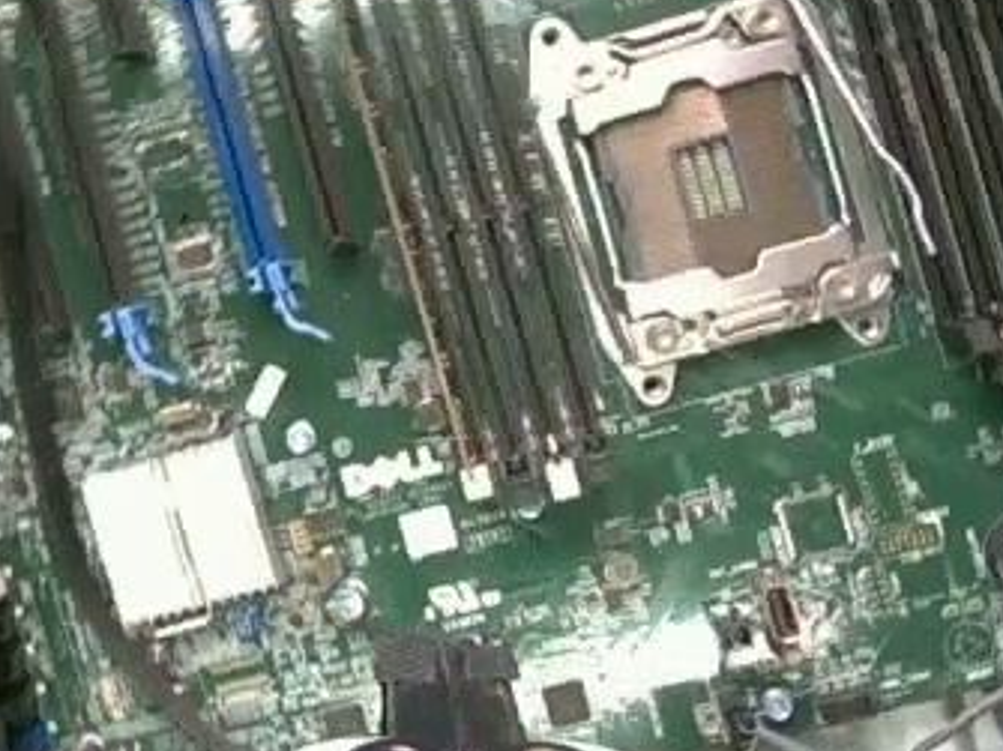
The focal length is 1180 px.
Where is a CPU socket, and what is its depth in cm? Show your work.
Position in the image: (723, 222)
Edges: (671, 18), (759, 335)
Size in pixels = sqrt((759 - 671)^2 + (335 - 18)^2) = 329 px
Actual size: about 8.4 cm
Depth = focal length * actual size / size in pixels = 1180 * 8.4 / 329 = 30.1 cm
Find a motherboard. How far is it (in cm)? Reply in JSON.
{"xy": [516, 97], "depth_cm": 30.9}
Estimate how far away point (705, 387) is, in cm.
30.5
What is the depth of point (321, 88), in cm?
31.6
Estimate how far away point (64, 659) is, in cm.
32.6
